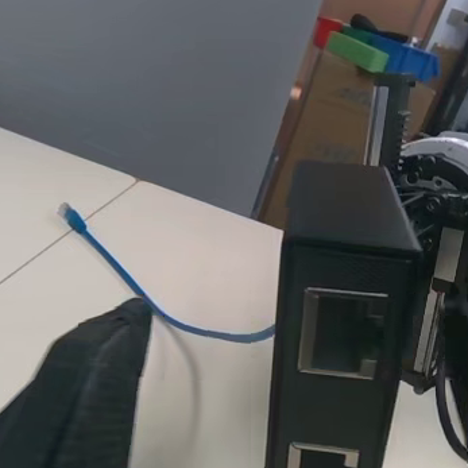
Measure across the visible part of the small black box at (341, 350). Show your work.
True size ≈ 2.2 cm
Opposite edges: (275, 343), (400, 357)
Size in pixels = √((400 − 275)² + (357 − 343)²) = 126 px
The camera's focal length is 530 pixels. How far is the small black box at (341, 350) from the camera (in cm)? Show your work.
Distance from the camera = focal length × true size / size in pixels = 530 × 2.2 / 126 = 9.3 cm
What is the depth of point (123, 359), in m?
0.089
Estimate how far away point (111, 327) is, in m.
0.090
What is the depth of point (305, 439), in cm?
9.9
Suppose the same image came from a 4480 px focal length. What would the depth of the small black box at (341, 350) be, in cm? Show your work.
Distance from the camera = focal length × true size / size in pixels = 4480 × 2.2 / 126 = 78.2 cm
